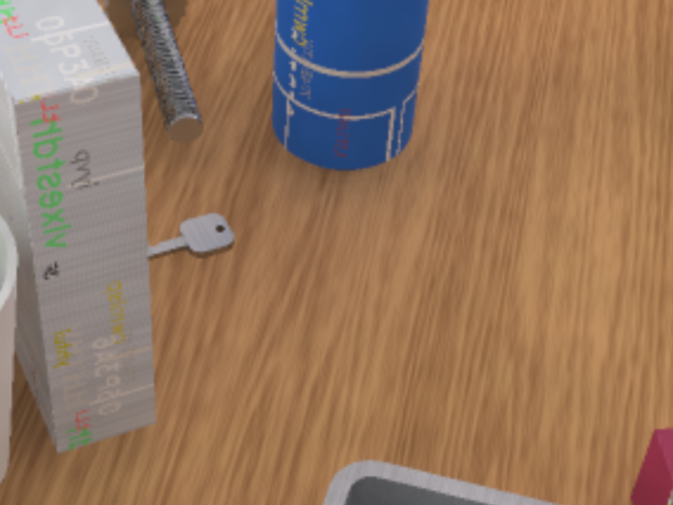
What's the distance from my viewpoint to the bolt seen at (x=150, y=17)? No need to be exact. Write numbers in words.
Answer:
Six hundred ninety-two millimetres
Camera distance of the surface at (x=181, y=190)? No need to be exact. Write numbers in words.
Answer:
Six hundred fifty-two millimetres
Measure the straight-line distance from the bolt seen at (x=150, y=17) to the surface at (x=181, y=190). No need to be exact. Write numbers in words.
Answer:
Eighty-nine millimetres
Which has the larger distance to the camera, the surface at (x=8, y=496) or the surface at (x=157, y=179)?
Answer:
The surface at (x=157, y=179)
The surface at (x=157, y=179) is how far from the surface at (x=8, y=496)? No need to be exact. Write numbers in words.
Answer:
One hundred seventy-two millimetres
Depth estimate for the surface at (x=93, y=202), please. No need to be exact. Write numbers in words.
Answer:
Four hundred seventy-four millimetres
